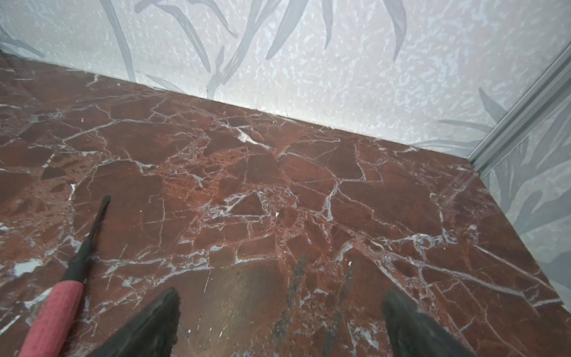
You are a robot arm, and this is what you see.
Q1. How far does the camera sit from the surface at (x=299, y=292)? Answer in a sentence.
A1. From where the picture was taken, the surface at (x=299, y=292) is about 20.8 centimetres away.

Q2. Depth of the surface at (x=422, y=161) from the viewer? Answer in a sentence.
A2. The surface at (x=422, y=161) sits 39.7 centimetres from the camera.

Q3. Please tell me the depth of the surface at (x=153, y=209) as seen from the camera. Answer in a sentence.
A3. The surface at (x=153, y=209) has a depth from the camera of 24.7 centimetres.

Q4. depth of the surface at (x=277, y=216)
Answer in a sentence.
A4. Seen from the camera, the surface at (x=277, y=216) lies at a depth of 26.7 centimetres.

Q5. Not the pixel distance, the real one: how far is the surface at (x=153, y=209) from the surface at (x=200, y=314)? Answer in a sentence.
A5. The surface at (x=200, y=314) lies at a distance from the surface at (x=153, y=209) of about 13.3 centimetres.

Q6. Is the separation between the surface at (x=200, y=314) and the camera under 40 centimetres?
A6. yes

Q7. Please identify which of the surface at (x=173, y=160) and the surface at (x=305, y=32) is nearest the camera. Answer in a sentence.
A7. Weighing the surface at (x=173, y=160) against the surface at (x=305, y=32) for camera distance, the nearer is the surface at (x=173, y=160).

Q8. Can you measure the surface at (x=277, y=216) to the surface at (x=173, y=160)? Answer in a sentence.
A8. As the crow flies, the surface at (x=277, y=216) to the surface at (x=173, y=160) is 18.2 centimetres.

